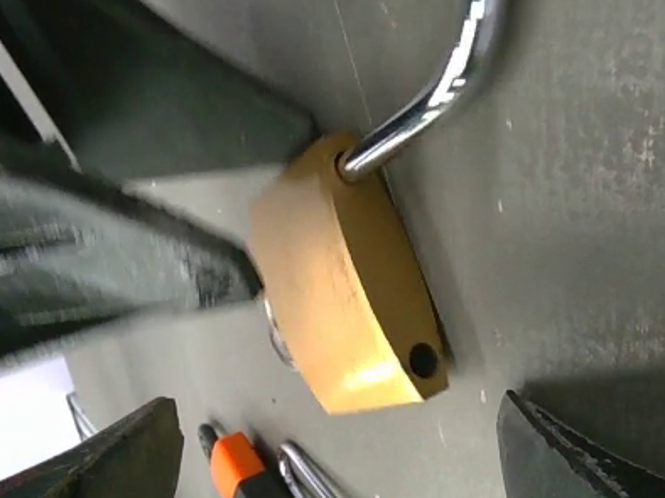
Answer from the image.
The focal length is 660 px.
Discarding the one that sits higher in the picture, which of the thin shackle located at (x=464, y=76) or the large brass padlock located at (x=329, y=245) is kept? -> the large brass padlock
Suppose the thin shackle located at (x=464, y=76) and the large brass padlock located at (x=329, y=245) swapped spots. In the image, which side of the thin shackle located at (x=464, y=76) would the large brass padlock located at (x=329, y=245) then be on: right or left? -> right
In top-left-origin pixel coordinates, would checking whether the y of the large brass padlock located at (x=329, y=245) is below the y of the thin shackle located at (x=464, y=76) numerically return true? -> no
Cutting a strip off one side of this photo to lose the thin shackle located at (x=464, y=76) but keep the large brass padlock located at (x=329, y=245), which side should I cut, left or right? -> right
